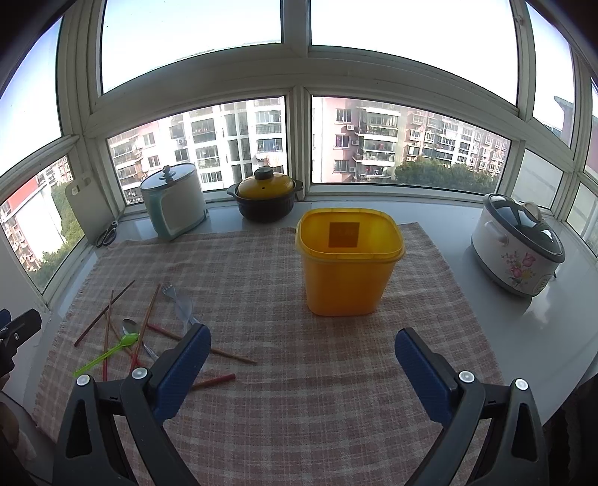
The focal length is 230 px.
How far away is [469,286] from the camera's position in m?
0.40

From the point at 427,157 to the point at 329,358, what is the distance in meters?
0.71

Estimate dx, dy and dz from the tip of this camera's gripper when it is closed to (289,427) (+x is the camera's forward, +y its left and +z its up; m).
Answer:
(0.106, 0.016, -0.176)

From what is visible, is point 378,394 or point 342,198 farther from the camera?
point 342,198

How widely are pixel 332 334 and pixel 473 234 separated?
45.9 cm

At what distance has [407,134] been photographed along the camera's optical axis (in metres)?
0.59

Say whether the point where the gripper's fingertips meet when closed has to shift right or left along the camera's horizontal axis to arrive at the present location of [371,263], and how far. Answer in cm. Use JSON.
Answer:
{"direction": "right", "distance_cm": 8.5}

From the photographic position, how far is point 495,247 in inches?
14.26

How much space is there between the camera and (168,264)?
469 millimetres

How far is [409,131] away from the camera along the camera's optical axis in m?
0.59

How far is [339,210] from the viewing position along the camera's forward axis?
0.35 m

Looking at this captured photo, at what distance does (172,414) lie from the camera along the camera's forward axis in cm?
6.2

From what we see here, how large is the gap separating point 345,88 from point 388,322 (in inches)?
22.23

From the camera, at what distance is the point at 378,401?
0.26 m

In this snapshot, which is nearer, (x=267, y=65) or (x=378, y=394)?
(x=378, y=394)

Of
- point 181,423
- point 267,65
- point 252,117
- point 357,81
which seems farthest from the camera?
point 252,117

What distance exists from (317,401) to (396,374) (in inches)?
4.73

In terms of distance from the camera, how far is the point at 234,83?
434 mm

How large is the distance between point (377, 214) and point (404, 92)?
1.398 feet

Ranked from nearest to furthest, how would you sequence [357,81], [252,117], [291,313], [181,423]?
[181,423] < [291,313] < [357,81] < [252,117]

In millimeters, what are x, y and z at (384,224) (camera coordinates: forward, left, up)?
(342, -132, 55)

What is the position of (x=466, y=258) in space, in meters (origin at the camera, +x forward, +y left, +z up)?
(0.467, -0.415, 0.005)

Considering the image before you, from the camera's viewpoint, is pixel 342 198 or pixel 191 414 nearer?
pixel 191 414

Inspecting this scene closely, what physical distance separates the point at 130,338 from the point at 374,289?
0.42m

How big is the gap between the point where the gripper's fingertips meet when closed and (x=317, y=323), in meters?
0.24

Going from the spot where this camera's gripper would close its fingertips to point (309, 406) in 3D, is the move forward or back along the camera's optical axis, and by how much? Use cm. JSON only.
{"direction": "forward", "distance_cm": 12.9}

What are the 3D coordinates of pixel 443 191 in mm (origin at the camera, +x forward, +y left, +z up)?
(710, -532, 253)
